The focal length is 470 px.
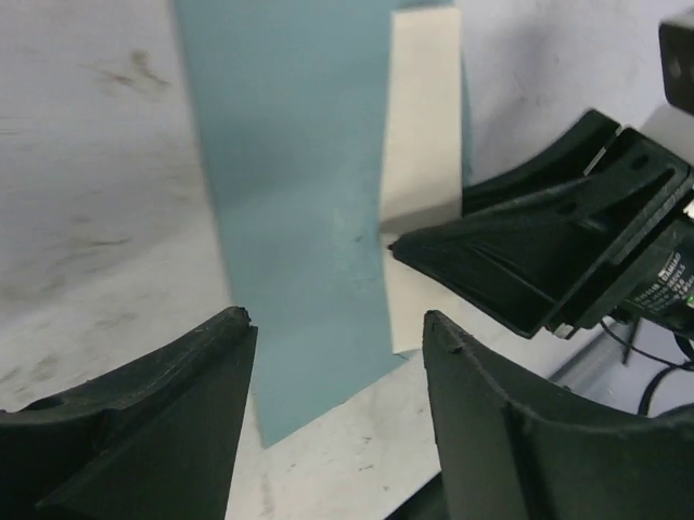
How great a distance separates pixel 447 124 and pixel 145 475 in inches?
9.00

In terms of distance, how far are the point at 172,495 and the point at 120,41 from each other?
0.434ft

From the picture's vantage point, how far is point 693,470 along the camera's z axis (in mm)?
34

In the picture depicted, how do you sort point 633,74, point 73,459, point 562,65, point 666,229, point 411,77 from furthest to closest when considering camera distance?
point 633,74, point 562,65, point 411,77, point 666,229, point 73,459

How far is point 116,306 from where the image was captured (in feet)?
0.570

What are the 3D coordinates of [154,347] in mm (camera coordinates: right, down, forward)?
(-78, 35, 190)

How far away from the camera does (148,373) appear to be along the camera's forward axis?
90 millimetres

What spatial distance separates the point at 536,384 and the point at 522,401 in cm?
1.2

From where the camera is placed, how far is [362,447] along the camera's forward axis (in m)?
0.322

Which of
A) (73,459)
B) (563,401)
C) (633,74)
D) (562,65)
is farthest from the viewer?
(633,74)

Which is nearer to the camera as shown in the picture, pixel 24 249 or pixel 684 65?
pixel 24 249

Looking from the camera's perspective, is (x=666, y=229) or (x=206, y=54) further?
(x=666, y=229)

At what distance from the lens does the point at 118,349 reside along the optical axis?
7.11 inches

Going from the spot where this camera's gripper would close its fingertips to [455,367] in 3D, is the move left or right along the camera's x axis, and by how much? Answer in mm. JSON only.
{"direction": "right", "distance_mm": 27}

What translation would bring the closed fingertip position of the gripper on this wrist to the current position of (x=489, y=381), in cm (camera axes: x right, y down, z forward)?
(3.0, 0.4, -6.3)

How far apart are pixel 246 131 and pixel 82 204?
64 mm

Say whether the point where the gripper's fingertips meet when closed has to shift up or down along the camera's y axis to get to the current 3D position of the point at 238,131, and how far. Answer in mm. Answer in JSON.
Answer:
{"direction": "up", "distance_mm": 68}

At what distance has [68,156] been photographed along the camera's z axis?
14.7 cm

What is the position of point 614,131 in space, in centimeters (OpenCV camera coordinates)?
(13.0, -6.2, 22.6)

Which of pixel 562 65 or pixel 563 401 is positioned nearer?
pixel 563 401

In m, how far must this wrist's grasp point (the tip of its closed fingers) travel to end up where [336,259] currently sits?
0.093

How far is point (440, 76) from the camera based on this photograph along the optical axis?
24.2 centimetres

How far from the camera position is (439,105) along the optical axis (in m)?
0.249

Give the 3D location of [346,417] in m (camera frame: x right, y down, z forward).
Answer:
(0.000, 0.100, 0.296)

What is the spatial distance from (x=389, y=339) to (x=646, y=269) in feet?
0.484

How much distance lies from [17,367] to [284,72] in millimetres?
144

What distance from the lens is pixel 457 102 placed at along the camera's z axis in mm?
255
